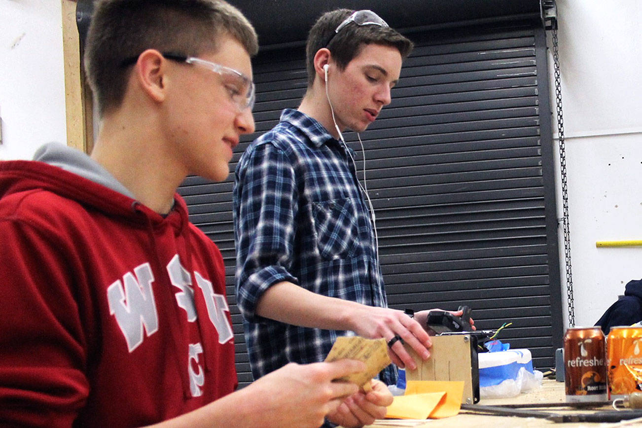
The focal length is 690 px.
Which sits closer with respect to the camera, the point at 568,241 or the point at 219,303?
the point at 219,303

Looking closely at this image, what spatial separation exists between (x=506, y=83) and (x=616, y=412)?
3241 millimetres

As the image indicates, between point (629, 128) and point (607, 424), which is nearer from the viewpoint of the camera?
point (607, 424)

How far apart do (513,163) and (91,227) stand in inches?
139

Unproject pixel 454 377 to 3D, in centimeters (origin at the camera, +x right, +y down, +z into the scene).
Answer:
(30, 37, 155)

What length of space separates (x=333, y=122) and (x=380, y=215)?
8.31 feet

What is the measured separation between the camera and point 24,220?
33.4 inches

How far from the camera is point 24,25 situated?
480 cm

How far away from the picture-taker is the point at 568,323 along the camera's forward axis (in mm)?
4070

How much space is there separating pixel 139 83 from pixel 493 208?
3.36m

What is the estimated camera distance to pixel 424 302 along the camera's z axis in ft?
13.8

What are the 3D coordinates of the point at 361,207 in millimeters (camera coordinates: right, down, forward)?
(105, -16, 1815)

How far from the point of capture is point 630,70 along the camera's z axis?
4141 millimetres

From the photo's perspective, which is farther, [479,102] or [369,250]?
[479,102]

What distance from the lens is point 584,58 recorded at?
4.21m

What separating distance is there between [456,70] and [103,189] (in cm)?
362

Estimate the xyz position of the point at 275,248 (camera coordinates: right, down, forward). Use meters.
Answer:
(-0.10, 0.08, 1.56)

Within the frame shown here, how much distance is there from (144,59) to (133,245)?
0.97 feet

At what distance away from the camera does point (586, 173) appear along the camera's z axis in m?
4.13

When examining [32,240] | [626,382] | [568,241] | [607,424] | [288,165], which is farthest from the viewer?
[568,241]

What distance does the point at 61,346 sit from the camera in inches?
33.4

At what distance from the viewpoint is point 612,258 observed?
4035 millimetres

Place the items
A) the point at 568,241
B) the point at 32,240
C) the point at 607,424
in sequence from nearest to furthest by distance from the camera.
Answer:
the point at 32,240 → the point at 607,424 → the point at 568,241
